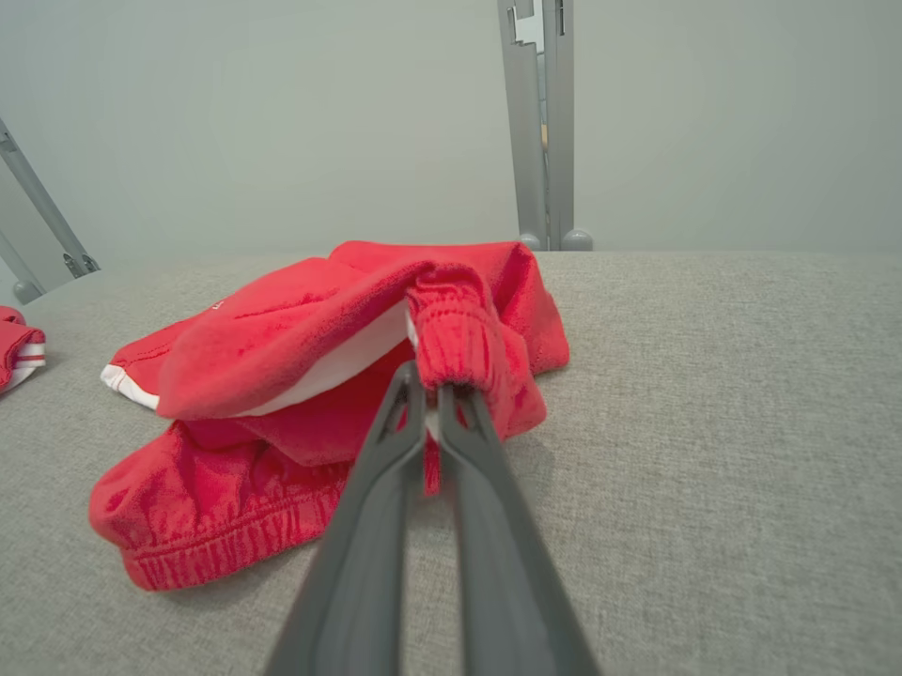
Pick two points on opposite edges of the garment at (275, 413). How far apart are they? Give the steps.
True size ≈ 19.2 cm
Endpoints: (90, 507), (540, 280)
Apparent size = sqrt((540 - 90)^2 + (507 - 280)^2) = 504 px
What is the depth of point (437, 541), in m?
0.162
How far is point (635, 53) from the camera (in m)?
0.475
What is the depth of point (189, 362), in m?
0.158
